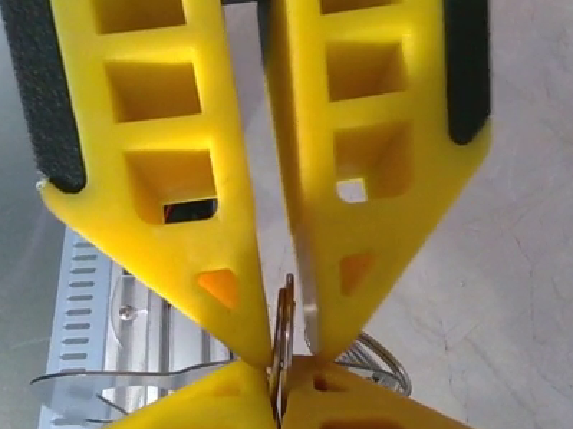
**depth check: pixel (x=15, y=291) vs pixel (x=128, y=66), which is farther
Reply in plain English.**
I'd go with pixel (x=15, y=291).

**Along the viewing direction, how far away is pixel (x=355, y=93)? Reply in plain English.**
Looks like 8.0 cm.

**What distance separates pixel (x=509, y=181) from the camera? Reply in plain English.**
Somewhere near 49.1 cm.

